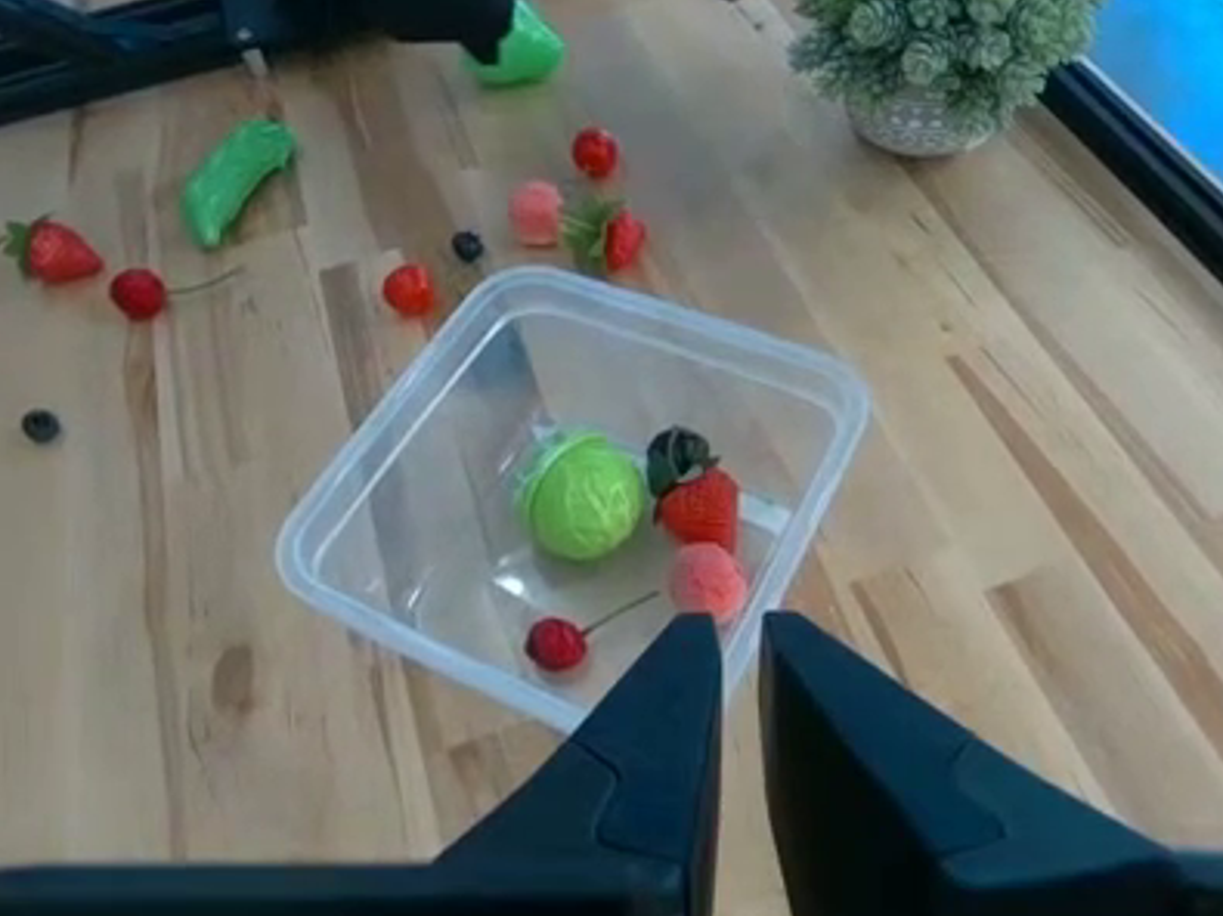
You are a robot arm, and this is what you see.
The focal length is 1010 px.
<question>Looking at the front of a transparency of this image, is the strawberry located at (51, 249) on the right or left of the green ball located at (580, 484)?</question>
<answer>Left</answer>
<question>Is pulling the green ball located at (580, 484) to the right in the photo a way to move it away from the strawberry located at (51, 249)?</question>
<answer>Yes</answer>
